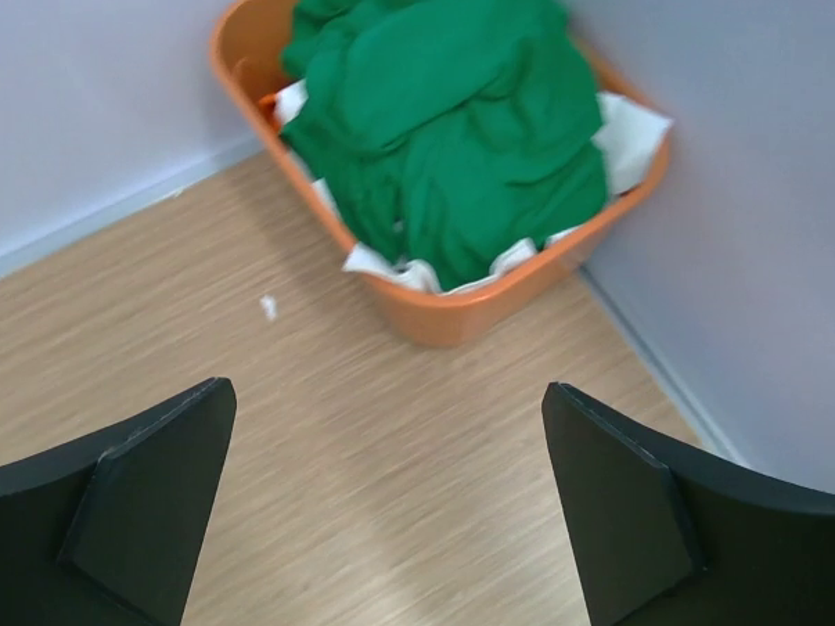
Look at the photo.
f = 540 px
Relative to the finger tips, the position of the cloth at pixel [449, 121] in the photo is higher.
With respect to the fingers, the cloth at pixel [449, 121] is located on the right.
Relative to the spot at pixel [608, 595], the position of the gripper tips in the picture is higher.
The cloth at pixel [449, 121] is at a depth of 41 centimeters.
